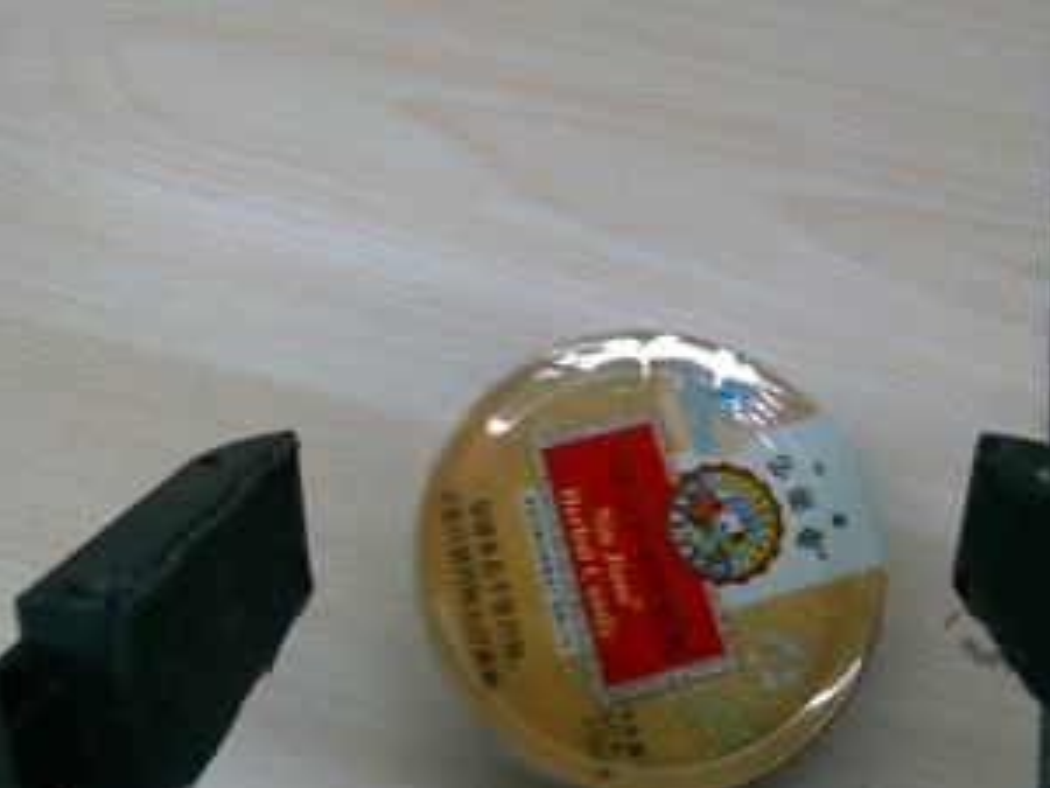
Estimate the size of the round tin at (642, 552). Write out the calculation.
Actual size ~ 6.8 cm
Edge pixels: (516, 375), (786, 754)
Apparent size = sqrt((786 - 516)**2 + (754 - 375)**2) = 465 px
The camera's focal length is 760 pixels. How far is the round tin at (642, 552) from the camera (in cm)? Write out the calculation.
Depth = focal length * actual size / apparent size = 760 * 6.8 / 465 = 11.1 cm
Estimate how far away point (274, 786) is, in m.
0.123
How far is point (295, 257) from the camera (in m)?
0.156
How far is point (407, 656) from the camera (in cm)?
13.0
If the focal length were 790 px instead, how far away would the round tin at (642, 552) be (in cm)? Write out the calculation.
Depth = focal length * actual size / apparent size = 790 * 6.8 / 465 = 11.6 cm
